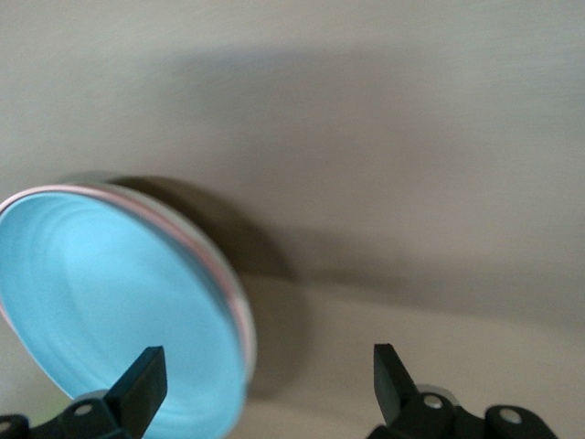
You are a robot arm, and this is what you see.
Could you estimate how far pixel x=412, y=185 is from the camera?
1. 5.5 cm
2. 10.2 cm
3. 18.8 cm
3

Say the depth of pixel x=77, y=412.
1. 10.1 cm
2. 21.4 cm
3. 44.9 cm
1

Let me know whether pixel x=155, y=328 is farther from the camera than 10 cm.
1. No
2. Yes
2

